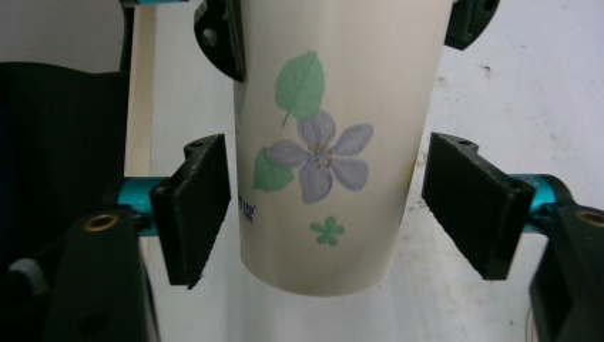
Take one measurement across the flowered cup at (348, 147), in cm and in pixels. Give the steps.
True size ≈ 4.5 cm
Endpoints: (237, 147), (418, 147)
Size in pixels = 418 - 237 = 181 px
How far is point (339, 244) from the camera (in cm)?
7.6
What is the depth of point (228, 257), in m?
0.163
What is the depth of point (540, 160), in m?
0.232
